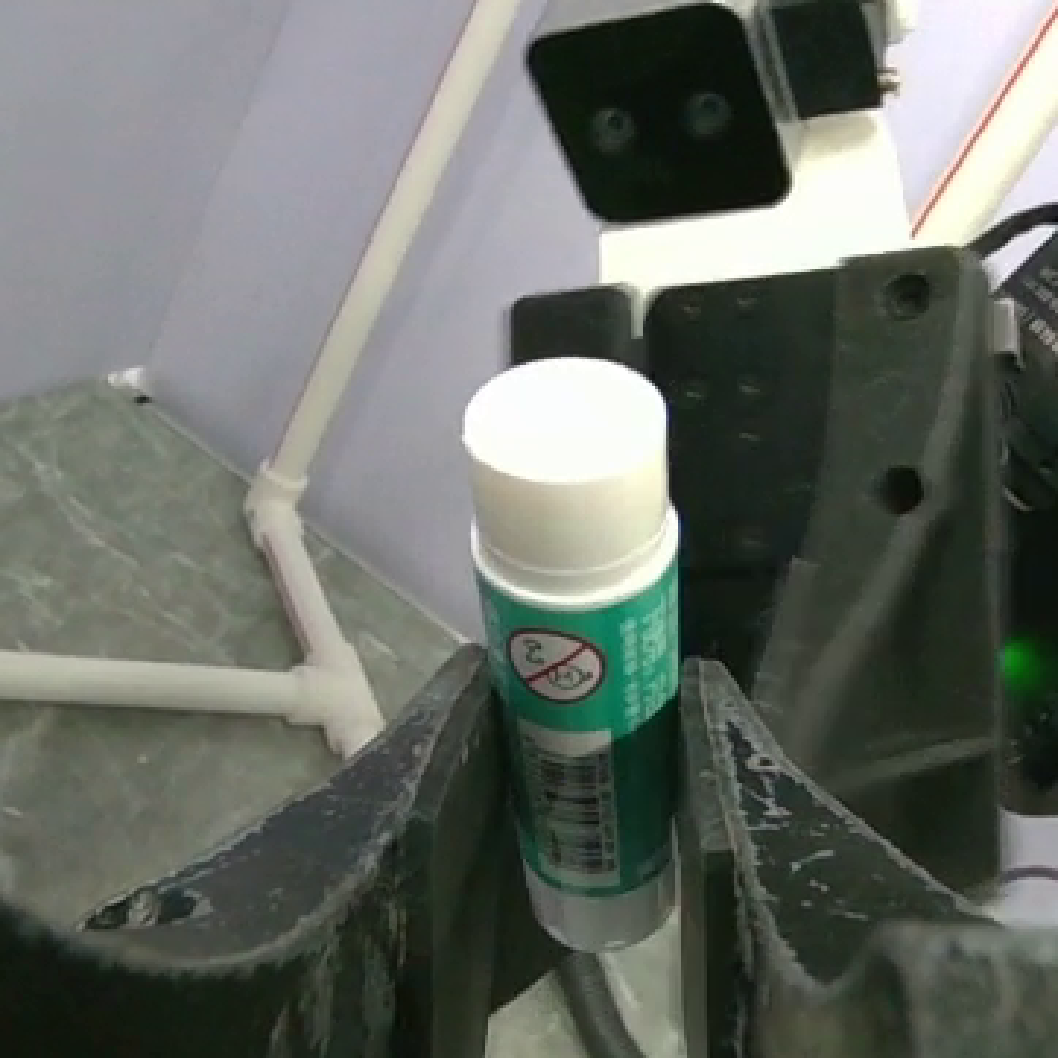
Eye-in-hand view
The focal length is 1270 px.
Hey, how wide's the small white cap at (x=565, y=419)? 1.6 cm, roughly.
